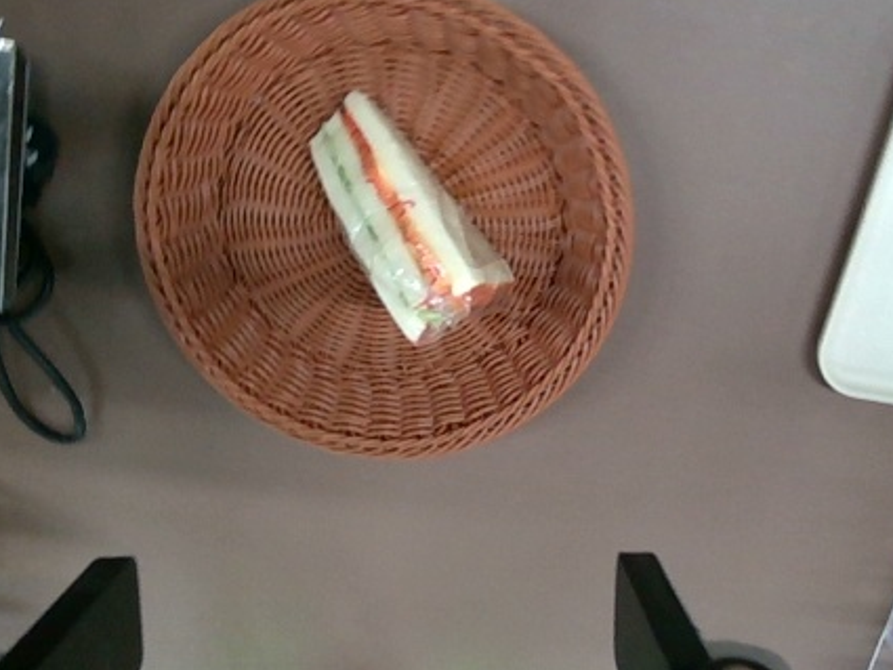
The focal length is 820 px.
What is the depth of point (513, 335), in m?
0.54
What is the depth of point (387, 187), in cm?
44.2
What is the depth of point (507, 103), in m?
0.49
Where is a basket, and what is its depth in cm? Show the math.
Pixel: (230, 305)
Opposite edges: (135, 216), (633, 216)
Apparent size = 633 - 135 = 498 px
Real size ≈ 29.0 cm
Distance = focal length * real size / apparent size = 820 * 29.0 / 498 = 47.8 cm
